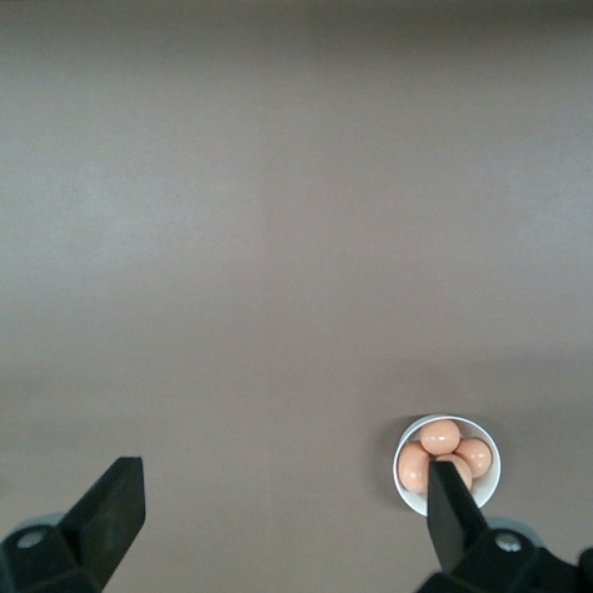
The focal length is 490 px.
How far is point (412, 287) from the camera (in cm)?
55.6
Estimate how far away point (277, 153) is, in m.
0.547
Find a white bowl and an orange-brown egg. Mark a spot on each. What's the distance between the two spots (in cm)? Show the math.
White bowl: at (484, 486), depth ≈ 52.8 cm
Orange-brown egg: at (414, 461), depth ≈ 52.9 cm
Offset in the image plane ≈ 8.2 cm
Depth offset = 52.9 - 52.8 = 0.1 cm
Total distance = sqrt(offset in the image plane^2 + depth offset^2) = sqrt(8.2^2 + 0.1^2) = 8.2 cm
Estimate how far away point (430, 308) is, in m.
0.557
